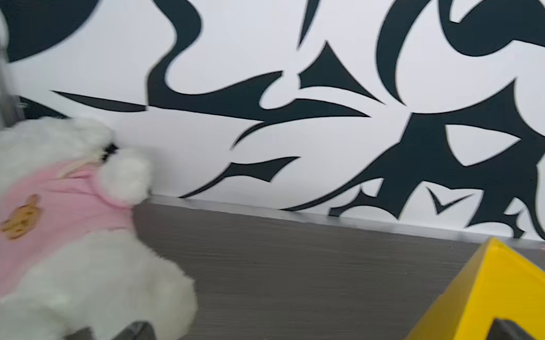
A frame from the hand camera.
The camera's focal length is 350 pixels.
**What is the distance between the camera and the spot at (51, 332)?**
around 30.9 centimetres

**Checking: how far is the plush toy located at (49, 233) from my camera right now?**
around 33.0 centimetres

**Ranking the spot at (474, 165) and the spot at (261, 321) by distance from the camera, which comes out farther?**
the spot at (474, 165)

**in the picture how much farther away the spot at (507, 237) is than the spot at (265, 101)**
around 15.9 centimetres

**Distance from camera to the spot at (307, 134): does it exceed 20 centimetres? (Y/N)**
Y

